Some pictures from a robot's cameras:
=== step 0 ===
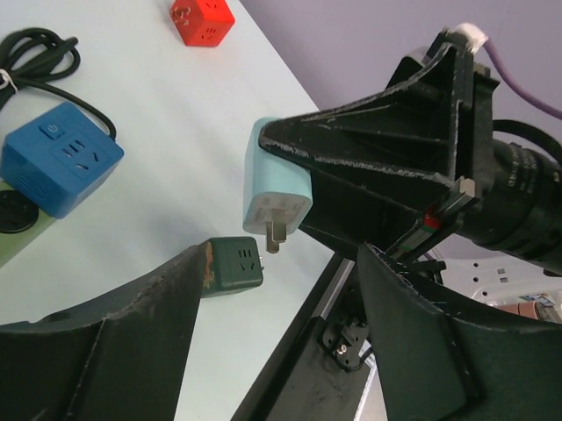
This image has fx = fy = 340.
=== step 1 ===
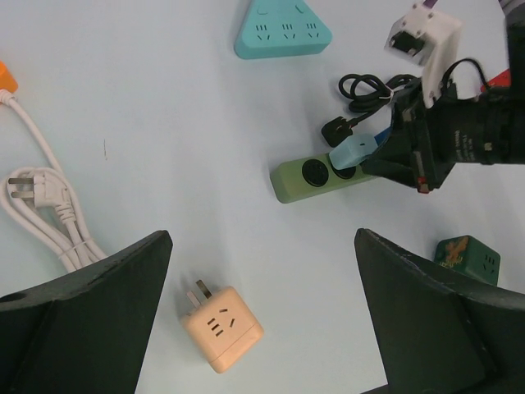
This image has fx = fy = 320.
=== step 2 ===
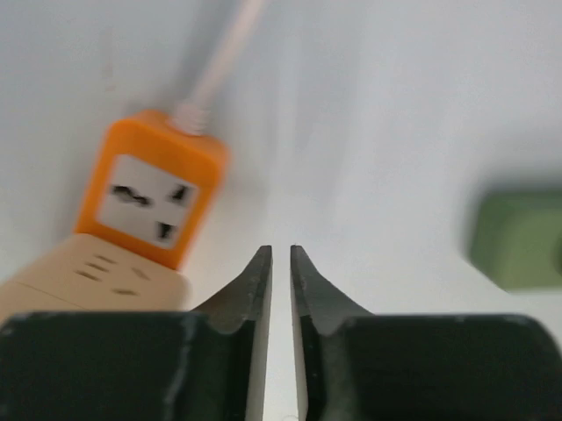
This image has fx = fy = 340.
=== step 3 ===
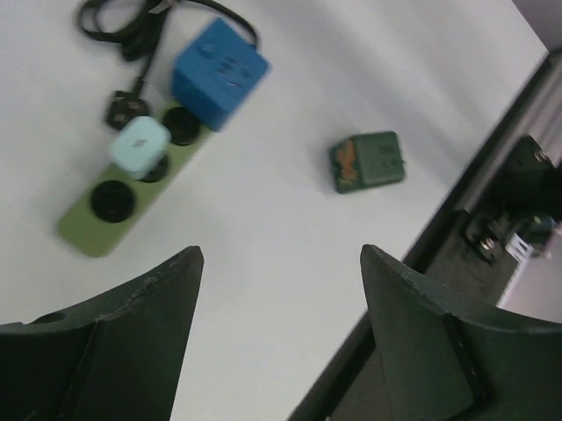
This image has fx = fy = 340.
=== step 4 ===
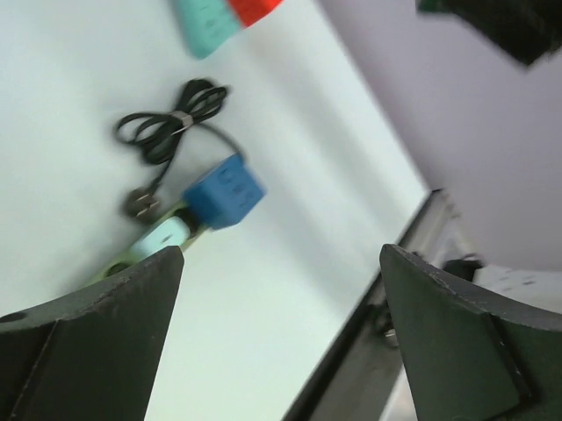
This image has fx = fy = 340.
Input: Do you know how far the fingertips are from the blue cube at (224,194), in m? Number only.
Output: 0.227
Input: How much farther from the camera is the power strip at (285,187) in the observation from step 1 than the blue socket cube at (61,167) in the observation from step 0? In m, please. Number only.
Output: 0.140
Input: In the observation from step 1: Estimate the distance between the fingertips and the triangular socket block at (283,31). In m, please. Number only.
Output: 0.401
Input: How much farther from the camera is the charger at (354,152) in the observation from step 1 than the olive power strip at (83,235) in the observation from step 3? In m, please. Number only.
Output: 0.098
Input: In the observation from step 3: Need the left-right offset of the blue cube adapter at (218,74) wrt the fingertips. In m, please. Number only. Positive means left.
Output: 0.049
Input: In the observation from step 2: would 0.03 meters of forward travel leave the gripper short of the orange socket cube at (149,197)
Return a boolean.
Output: false
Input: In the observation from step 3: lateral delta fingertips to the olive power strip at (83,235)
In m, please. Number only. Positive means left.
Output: 0.164
